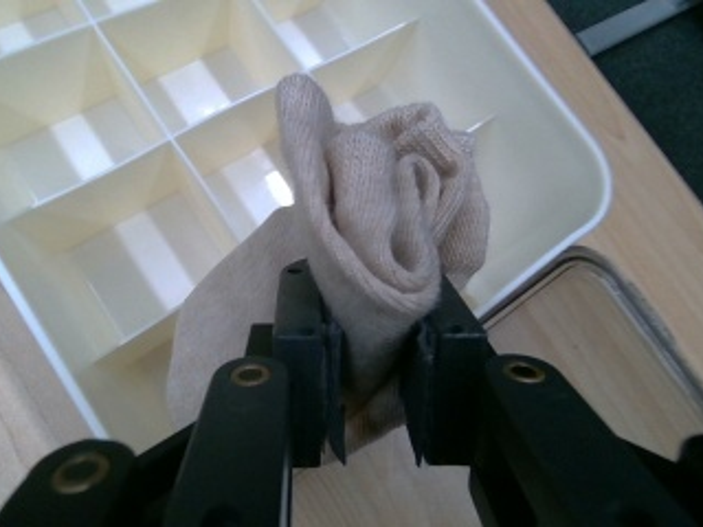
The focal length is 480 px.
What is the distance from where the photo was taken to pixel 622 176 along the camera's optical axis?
0.291 metres

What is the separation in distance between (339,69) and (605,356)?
198 millimetres

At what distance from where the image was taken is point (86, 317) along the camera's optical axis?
0.185 metres

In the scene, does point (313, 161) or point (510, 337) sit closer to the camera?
point (313, 161)

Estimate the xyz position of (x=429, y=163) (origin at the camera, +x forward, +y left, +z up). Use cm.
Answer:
(9.0, -1.4, 1.8)

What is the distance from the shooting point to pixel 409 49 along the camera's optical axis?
0.772 ft

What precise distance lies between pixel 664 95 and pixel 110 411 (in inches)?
61.52

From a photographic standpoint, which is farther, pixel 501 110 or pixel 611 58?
pixel 611 58

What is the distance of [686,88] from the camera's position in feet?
4.414

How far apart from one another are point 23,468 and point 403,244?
0.612ft

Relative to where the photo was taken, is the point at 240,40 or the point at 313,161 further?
the point at 240,40

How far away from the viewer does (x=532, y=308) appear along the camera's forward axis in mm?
253

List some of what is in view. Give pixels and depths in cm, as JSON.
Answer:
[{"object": "rolled beige sock", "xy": [389, 231], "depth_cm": 7.9}]

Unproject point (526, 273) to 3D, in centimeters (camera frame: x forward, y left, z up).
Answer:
(16.9, -6.0, -0.3)

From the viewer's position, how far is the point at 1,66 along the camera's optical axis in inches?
6.66

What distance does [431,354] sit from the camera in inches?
3.01

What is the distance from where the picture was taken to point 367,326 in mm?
81

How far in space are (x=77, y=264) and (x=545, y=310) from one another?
0.227 m
